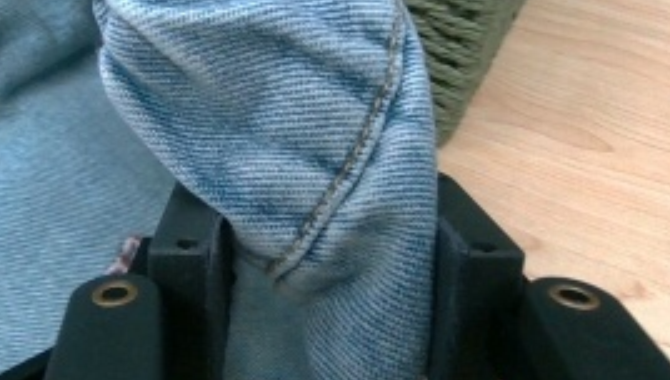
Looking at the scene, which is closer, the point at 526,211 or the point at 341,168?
the point at 341,168

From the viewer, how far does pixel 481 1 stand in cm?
16.9

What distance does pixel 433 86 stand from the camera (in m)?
0.199

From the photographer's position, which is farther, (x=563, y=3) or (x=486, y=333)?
(x=563, y=3)

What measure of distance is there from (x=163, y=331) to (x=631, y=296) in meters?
0.173

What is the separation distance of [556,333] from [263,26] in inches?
2.19

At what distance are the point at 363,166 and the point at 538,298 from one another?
29 mm

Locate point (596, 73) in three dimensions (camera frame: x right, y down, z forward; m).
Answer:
(0.113, -0.051, 0.255)

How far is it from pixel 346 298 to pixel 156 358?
3.7 cm

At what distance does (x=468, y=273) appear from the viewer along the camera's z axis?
80mm

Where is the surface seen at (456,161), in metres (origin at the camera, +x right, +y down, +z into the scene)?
(0.046, -0.011, 0.220)

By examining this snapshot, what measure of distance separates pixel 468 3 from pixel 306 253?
117 millimetres

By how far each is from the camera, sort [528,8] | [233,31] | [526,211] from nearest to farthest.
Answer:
1. [233,31]
2. [526,211]
3. [528,8]

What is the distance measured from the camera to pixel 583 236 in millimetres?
204

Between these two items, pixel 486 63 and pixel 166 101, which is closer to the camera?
pixel 166 101

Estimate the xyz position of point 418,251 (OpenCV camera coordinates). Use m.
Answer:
(0.013, 0.010, 0.088)

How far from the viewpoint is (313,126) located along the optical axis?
8.2 cm

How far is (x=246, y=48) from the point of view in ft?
0.261

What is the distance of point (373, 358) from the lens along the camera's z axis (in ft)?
0.281

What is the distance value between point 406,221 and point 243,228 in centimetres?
2.5

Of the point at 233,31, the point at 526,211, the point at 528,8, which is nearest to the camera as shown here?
the point at 233,31

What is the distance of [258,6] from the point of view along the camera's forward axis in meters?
0.078

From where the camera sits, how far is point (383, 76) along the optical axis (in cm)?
8.4
